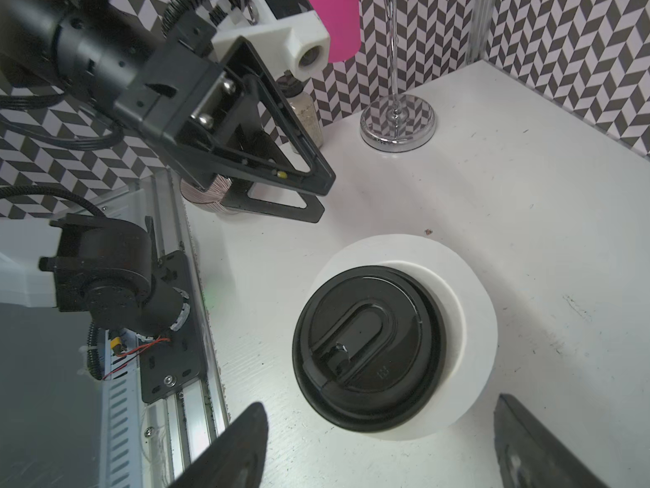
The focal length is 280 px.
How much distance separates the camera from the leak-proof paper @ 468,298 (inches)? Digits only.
7.5
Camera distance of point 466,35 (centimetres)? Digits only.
63.4
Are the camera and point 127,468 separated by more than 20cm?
Yes.
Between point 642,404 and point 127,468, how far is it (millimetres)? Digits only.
589
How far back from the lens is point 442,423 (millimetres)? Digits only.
163
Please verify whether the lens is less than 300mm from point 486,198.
No.
